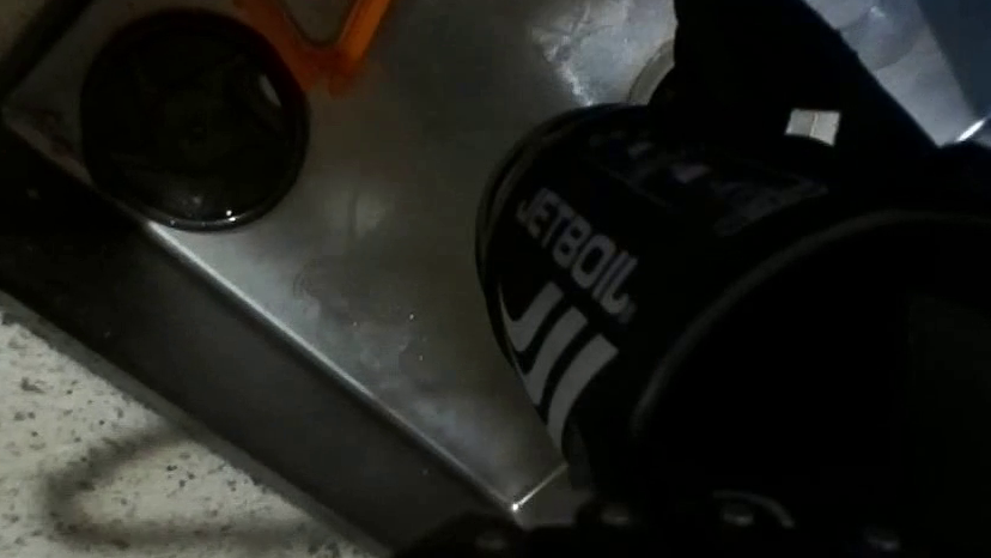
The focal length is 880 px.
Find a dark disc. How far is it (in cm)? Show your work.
Location: (193, 111)
Edge pixels: (81, 120), (308, 120)
Span in pixels = 308 - 81 = 227 px
Physical span ≈ 11.0 cm
Distance = focal length × physical span / span in pixels = 880 × 11.0 / 227 = 42.6 cm
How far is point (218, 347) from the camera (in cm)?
44.5
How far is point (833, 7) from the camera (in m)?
0.480
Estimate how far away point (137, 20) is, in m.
0.417
